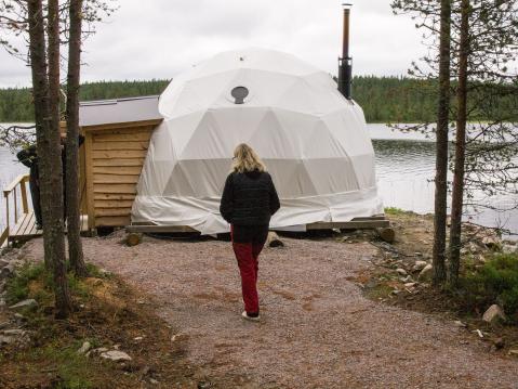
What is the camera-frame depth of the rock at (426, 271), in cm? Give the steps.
Opposite edges: (431, 264), (419, 279)
True span across the view ≈ 30.1 cm
Span in the image = √((431 − 419)² + (279 − 264)²) = 19 px
Focal length ≈ 600 px
Distance = focal length × true span ÷ span in the image = 600 × 30.1 ÷ 19 = 950.5 cm
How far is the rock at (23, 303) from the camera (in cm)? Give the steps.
Opposite edges: (8, 307), (37, 303)
True span across the view ≈ 33.8 cm
Span in the image = √((37 − 8)² + (307 − 303)²) = 29 px
Distance = focal length × true span ÷ span in the image = 600 × 33.8 ÷ 29 = 699.3 cm
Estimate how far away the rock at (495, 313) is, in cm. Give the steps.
Opposite edges: (482, 317), (505, 317)
True span across the view ≈ 27.8 cm
Span in the image = 505 − 482 = 23 px
Distance = focal length × true span ÷ span in the image = 600 × 27.8 ÷ 23 = 725.2 cm
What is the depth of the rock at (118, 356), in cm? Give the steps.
Opposite edges: (100, 356), (130, 356)
True span across the view ≈ 29.7 cm
Span in the image = 130 − 100 = 30 px
Distance = focal length × true span ÷ span in the image = 600 × 29.7 ÷ 30 = 594.0 cm
